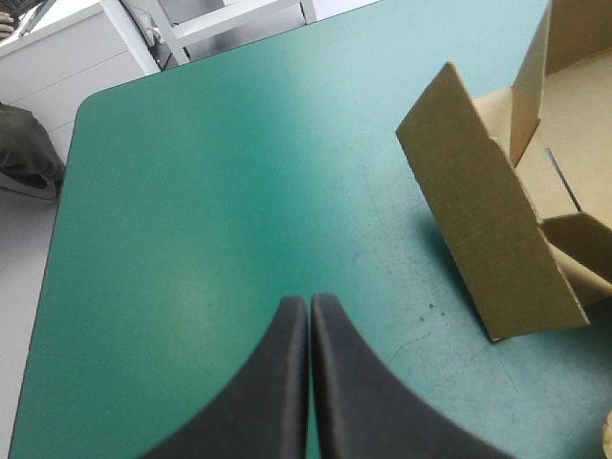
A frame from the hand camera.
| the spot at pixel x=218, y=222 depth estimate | 49.8 cm |
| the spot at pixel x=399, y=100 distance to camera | 53.8 cm |
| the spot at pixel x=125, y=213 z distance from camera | 54.2 cm |
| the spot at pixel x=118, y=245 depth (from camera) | 51.7 cm |
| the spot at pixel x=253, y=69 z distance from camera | 64.5 cm |
